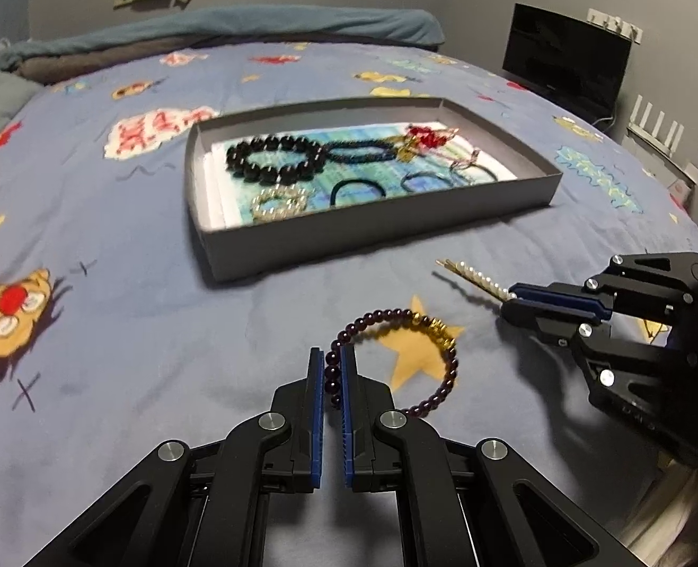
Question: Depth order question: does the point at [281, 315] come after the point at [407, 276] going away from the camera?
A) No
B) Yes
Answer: A

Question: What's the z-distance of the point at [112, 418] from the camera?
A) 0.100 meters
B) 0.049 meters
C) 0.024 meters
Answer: A

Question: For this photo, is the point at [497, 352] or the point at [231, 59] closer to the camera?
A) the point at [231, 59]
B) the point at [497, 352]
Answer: B

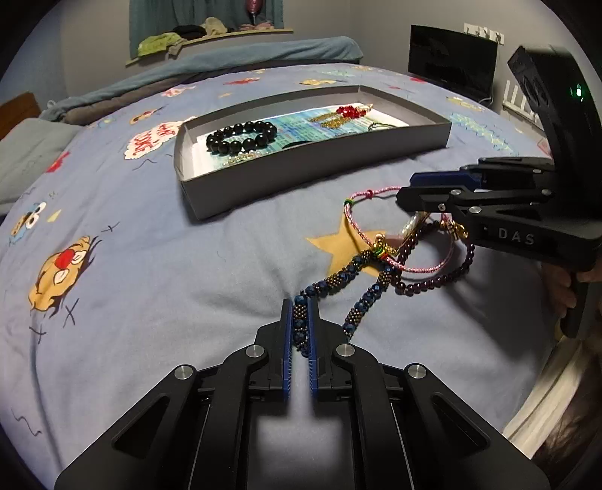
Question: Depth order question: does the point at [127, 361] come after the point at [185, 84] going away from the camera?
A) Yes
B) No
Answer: B

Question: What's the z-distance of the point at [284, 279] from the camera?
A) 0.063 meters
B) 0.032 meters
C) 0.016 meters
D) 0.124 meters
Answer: D

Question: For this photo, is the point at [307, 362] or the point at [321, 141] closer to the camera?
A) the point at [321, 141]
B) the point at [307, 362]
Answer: B

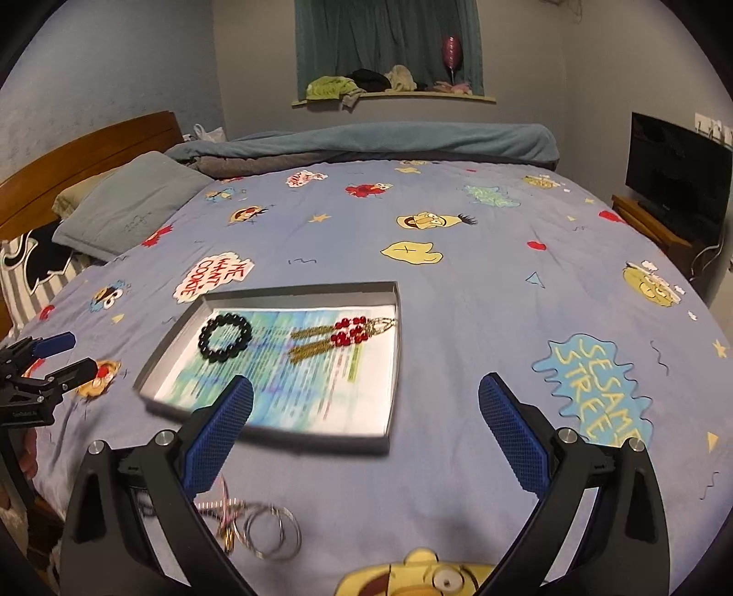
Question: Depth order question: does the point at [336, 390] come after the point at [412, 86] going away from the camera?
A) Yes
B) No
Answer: B

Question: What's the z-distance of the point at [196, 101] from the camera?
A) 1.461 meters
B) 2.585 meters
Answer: A

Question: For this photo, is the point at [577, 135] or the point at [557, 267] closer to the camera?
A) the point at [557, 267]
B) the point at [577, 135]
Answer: A

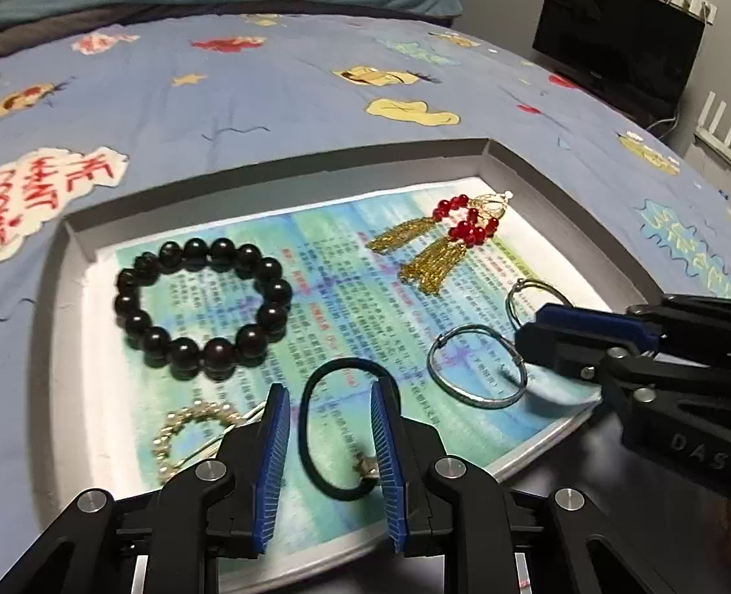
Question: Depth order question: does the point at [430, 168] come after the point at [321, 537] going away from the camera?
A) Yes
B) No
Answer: A

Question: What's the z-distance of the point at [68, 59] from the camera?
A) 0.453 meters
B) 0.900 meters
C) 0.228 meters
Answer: A

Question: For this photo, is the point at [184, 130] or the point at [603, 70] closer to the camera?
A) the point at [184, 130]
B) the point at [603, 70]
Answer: A

